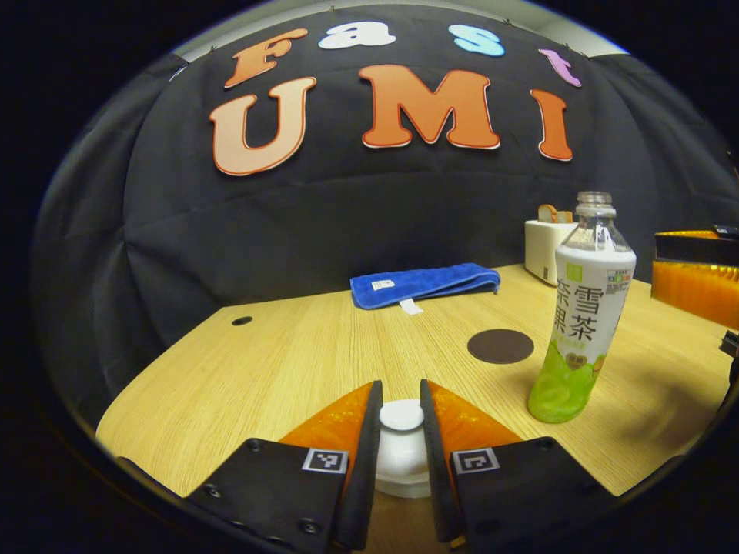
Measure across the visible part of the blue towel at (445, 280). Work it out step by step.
Actual size ≈ 36.4 cm
Endpoints: (352, 294), (497, 273)
Size in the image = √((497 − 352)² + (294 − 273)²) = 147 px
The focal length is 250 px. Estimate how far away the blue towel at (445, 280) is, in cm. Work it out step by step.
Depth = focal length × actual size ÷ size in the image = 250 × 36.4 ÷ 147 = 61.9 cm
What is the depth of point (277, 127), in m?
0.472
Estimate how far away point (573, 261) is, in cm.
13.1
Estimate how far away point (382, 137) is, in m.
0.529
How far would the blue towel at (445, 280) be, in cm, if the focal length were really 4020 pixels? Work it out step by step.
Depth = focal length × actual size ÷ size in the image = 4020 × 36.4 ÷ 147 = 995.4 cm
